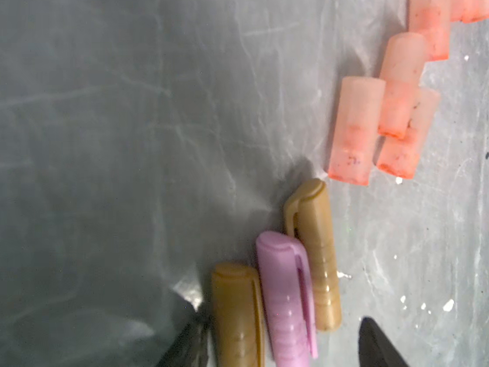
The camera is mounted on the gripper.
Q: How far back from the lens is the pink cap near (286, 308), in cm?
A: Around 10.2 cm.
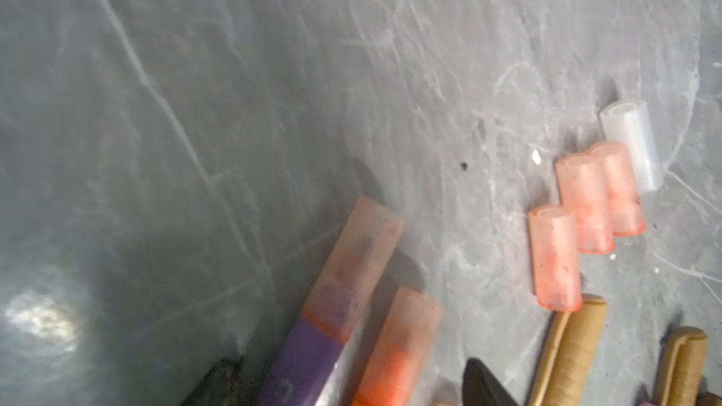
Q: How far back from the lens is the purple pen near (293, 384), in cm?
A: Around 9.6 cm.
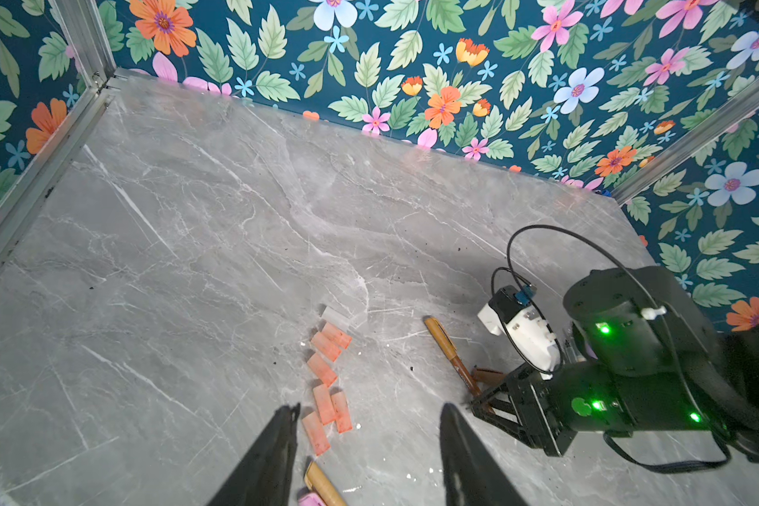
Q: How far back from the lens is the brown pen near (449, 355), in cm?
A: Around 39.2 cm.
